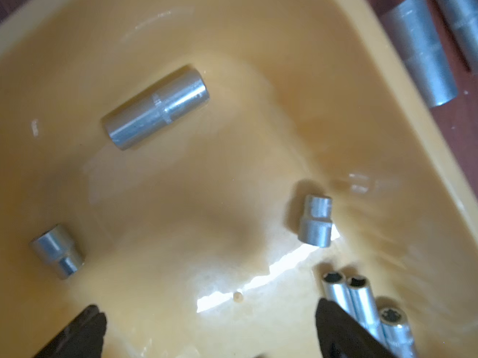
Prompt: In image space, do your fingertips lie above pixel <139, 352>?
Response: Yes.

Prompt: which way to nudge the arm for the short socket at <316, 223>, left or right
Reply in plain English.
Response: Right.

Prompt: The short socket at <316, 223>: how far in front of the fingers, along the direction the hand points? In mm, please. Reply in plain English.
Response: Estimated 33mm.

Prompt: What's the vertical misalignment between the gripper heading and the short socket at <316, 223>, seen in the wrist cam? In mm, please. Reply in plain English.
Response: Should be 12mm up.

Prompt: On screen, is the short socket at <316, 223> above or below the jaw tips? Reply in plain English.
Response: In the picture, the short socket at <316, 223> is above the jaw tips.

